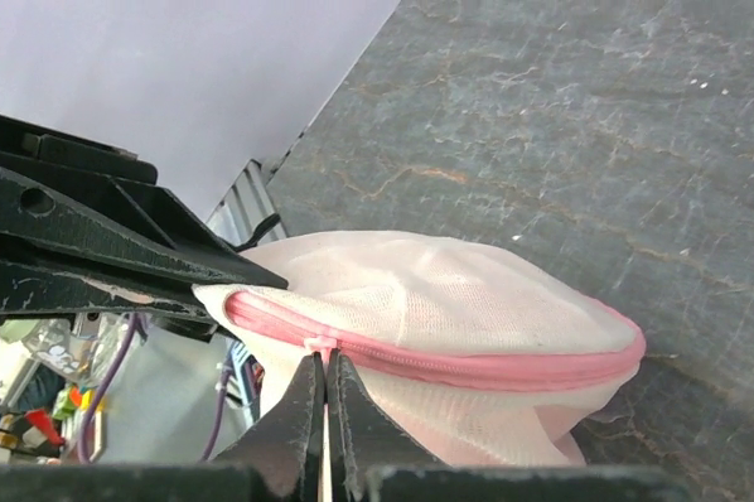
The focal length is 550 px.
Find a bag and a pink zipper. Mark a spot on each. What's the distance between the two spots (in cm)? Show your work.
Bag: pixel (491, 356), depth: about 16.3 cm
Pink zipper: pixel (527, 372), depth: about 16.2 cm
Difference across the image: about 1.2 cm
Depth difference = 16.3 - 16.2 = 0.1 cm
Distance = sqrt(difference across the image^2 + depth difference^2) = sqrt(1.2^2 + 0.1^2) = 1.2 cm
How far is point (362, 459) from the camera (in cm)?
7.9
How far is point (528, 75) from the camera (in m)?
0.414
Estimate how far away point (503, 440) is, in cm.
17.2
